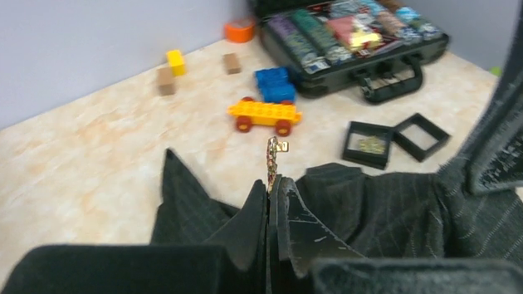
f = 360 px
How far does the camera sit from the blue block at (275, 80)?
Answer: 24.9 inches
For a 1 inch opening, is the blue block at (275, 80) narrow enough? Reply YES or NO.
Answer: NO
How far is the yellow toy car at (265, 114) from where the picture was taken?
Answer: 22.7 inches
